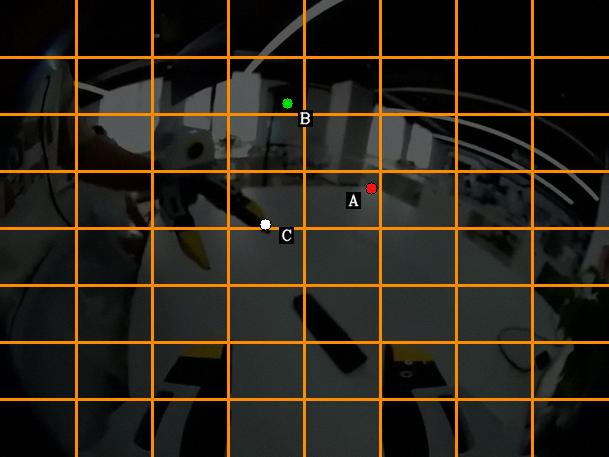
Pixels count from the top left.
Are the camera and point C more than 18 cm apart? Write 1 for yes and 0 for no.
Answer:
1
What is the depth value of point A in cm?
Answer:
123.0
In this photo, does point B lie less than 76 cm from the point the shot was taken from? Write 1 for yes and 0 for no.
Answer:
0
